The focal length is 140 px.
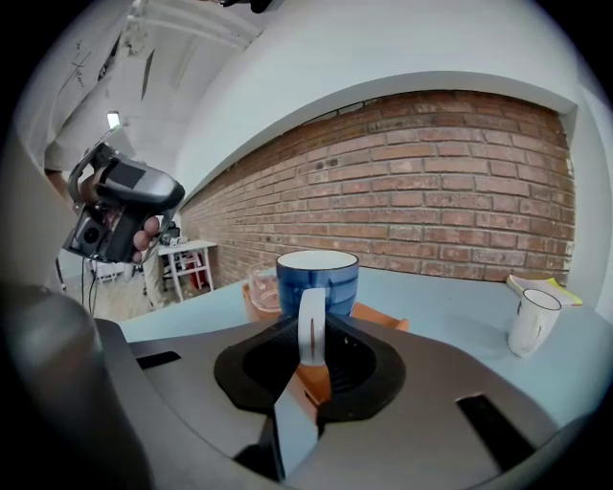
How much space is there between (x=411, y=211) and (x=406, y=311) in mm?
333

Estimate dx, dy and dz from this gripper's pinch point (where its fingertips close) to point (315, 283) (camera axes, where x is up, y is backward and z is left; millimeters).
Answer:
(22, -6, -10)

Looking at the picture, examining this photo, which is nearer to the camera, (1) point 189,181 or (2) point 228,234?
(2) point 228,234

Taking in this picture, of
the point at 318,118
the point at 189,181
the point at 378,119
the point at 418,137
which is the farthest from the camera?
the point at 189,181

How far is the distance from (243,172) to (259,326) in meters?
1.15

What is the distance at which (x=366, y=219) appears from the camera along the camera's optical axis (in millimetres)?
526

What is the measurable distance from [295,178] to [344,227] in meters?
0.36

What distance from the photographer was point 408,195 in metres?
0.43

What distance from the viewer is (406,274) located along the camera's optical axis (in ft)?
1.50

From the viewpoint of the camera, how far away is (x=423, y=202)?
1.319 ft

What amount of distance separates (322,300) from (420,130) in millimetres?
621

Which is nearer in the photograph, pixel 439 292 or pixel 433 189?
pixel 439 292

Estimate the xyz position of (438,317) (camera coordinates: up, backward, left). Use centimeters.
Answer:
(-15.1, -22.7, -26.3)

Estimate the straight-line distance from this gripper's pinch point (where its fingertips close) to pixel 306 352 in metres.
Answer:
0.03

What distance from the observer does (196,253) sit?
135.7cm

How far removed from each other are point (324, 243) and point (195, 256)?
1.52m

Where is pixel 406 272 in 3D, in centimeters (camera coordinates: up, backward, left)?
(-9.9, -46.7, -34.1)

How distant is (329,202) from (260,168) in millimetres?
558

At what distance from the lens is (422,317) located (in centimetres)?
24.0

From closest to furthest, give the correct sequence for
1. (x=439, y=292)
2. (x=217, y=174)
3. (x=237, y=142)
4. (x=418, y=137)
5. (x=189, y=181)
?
(x=439, y=292)
(x=418, y=137)
(x=237, y=142)
(x=217, y=174)
(x=189, y=181)

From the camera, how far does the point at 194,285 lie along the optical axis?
183.1cm

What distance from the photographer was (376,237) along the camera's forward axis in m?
0.51

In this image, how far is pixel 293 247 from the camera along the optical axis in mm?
762

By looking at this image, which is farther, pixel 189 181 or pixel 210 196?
pixel 189 181

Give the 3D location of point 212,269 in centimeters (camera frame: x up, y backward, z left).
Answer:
(-32.8, -170.5, 134.4)

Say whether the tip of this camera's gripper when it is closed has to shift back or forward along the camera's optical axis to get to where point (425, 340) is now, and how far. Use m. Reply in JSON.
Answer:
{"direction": "back", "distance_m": 0.046}

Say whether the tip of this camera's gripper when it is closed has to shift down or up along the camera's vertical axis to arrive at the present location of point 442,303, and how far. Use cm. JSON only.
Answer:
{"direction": "down", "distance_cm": 8.9}
